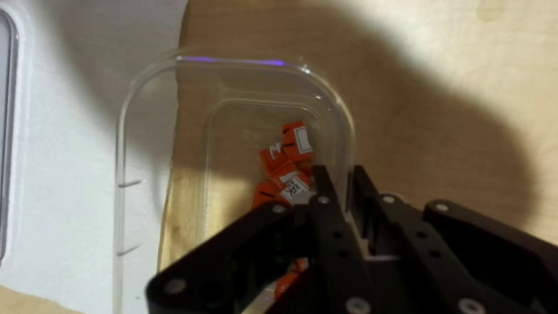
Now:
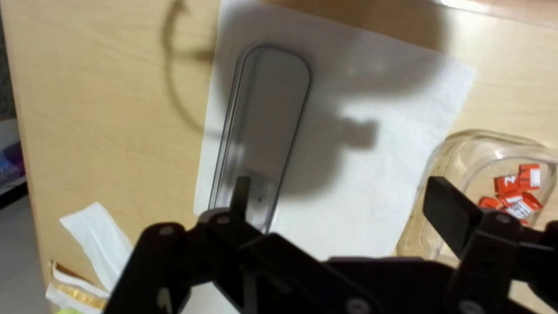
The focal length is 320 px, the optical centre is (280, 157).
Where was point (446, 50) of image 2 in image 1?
out of view
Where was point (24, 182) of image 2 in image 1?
out of view
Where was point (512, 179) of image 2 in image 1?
[277, 148]
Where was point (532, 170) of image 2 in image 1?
[295, 130]
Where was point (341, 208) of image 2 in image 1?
[84, 221]
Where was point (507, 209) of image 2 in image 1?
[282, 193]
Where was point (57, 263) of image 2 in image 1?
out of view
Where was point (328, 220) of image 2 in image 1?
[72, 244]
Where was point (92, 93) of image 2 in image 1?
out of view
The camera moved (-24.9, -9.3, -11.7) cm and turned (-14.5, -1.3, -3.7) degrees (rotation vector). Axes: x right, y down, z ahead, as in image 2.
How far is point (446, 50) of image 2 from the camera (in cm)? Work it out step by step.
Match in image 1: out of view, so can't triangulate
Depth ~ 32.5 cm
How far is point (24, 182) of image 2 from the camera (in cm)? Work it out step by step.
Match in image 1: out of view, so can't triangulate
Depth ~ 119.8 cm
